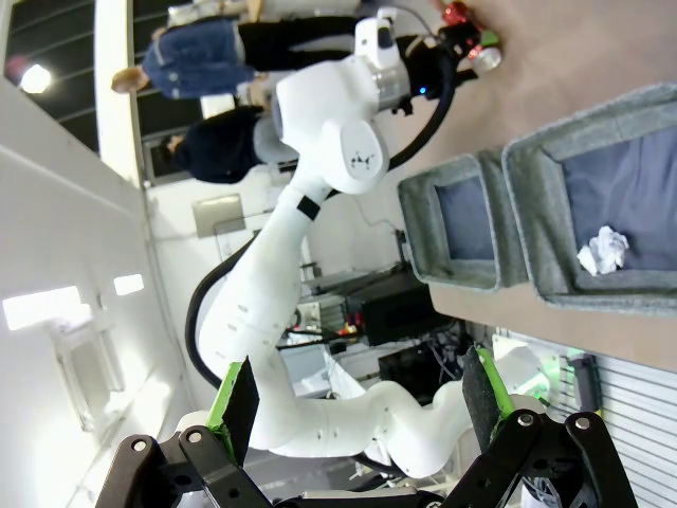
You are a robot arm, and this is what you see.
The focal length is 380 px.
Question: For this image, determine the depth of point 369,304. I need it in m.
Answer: It's 1.92 m away.

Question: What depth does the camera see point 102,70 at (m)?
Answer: I'd say 5.32 m.

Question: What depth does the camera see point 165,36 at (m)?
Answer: 2.06 m.

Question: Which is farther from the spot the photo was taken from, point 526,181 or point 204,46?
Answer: Point 204,46, I'd say.

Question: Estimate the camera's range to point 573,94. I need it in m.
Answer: 0.41 m.

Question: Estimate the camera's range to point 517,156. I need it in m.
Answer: Close to 0.46 m.

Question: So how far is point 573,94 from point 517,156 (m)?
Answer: 0.12 m

